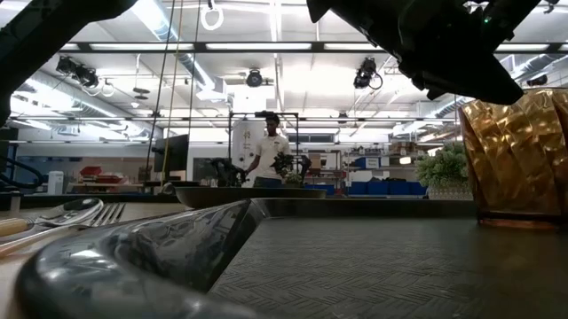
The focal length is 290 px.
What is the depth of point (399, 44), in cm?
22.2
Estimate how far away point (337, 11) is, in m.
0.30
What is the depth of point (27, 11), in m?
0.35
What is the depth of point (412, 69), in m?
0.33
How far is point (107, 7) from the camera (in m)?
0.37
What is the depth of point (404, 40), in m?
0.20
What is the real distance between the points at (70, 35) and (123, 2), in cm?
8.2
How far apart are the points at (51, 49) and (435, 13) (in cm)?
44.1
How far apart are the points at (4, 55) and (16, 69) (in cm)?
2.3
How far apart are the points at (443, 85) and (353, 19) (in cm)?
11.0
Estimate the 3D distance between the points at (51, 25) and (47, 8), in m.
0.02
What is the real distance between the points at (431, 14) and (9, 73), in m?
0.47
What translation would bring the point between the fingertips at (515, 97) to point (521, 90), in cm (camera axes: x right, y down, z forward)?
-0.5, -0.2, -1.2
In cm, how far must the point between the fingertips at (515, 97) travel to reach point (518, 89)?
1.4
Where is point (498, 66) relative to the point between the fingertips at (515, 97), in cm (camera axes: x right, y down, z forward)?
-2.3, -2.2, -1.2
